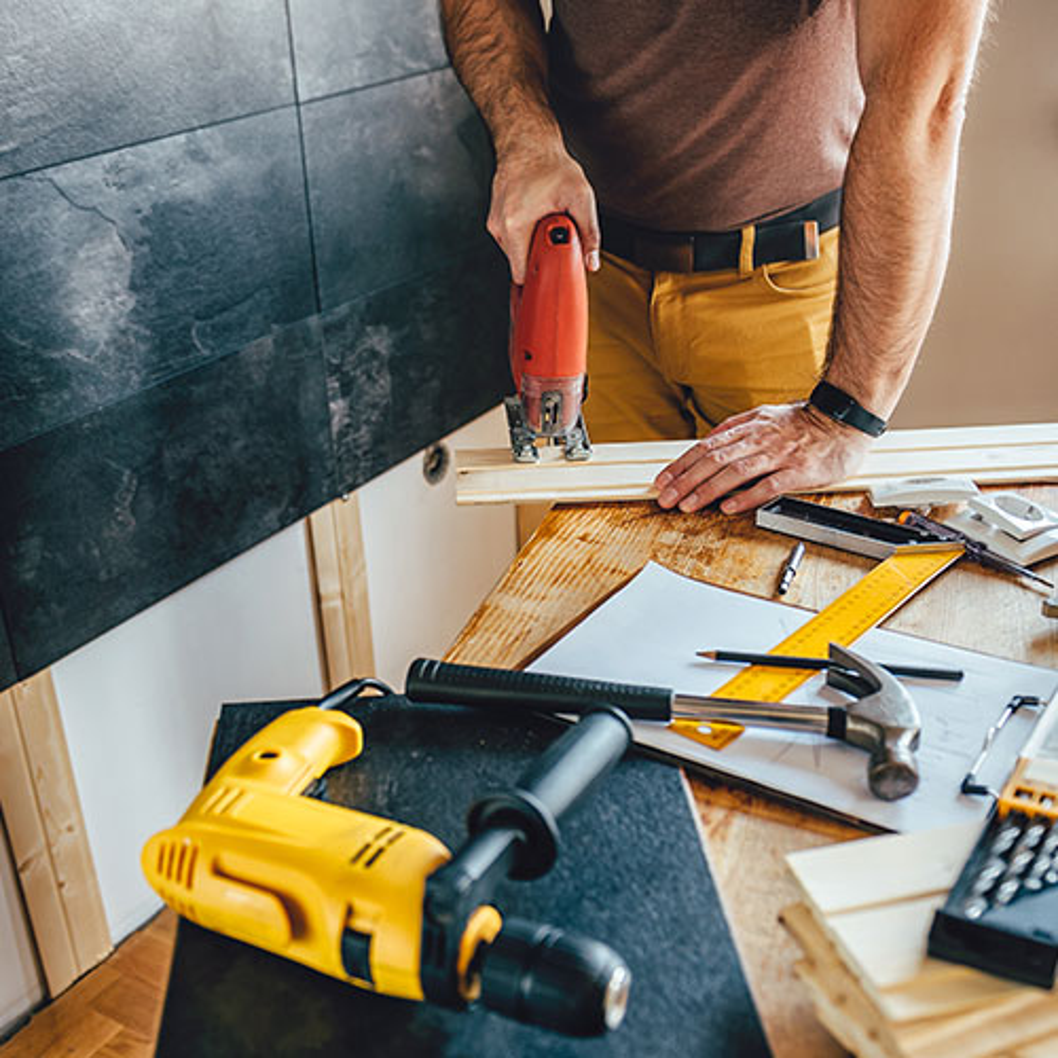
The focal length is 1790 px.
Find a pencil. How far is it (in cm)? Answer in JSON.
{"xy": [824, 663], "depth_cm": 125.2}
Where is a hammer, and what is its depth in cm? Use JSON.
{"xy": [574, 695], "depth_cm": 118.6}
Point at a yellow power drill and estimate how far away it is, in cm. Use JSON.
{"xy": [392, 874], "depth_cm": 98.5}
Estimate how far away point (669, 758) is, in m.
1.174
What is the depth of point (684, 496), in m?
1.515
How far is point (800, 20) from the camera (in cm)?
159.8
